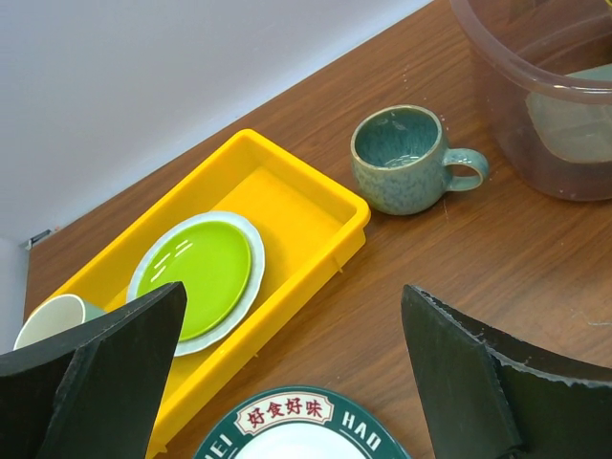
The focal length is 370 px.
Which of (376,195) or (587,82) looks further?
(376,195)

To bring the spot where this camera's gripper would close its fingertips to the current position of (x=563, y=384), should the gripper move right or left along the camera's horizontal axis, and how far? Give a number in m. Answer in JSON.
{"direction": "right", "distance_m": 0.046}

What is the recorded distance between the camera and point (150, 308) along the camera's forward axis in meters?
0.116

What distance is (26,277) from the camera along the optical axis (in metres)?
0.604

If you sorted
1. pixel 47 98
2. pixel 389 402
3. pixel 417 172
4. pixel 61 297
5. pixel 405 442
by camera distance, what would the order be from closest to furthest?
1. pixel 405 442
2. pixel 389 402
3. pixel 417 172
4. pixel 61 297
5. pixel 47 98

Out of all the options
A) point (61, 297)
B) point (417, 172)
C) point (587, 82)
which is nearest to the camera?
point (587, 82)

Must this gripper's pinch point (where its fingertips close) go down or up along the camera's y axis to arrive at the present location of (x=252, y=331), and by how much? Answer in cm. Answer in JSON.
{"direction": "down", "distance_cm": 6.7}

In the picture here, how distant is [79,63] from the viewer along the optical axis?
51.6 centimetres

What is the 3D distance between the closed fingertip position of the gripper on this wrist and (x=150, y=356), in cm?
5.5

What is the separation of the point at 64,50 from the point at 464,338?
2.019 feet

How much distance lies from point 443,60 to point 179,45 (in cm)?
39.2

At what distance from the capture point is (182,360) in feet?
1.327

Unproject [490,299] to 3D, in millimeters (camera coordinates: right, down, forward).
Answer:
(165, 62, 344)

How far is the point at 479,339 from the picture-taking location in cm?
9.0

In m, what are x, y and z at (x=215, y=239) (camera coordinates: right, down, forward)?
(-0.116, 0.008, 0.450)

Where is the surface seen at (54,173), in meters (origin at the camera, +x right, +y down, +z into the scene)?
(-0.421, -0.097, 0.604)

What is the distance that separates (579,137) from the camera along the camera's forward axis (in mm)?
296

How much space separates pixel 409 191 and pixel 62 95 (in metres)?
0.511

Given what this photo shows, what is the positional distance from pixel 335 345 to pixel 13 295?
536 mm

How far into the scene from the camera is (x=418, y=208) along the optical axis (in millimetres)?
396

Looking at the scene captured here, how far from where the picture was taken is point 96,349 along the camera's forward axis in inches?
3.38

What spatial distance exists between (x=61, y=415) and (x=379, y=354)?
0.308 m

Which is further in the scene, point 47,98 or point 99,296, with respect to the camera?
point 47,98

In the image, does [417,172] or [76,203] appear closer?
[417,172]

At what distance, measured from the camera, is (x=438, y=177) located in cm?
36.9

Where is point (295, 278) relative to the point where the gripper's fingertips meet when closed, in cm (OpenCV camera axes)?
(-0.8, 1.9, 20.5)

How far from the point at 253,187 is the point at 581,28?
0.480 m
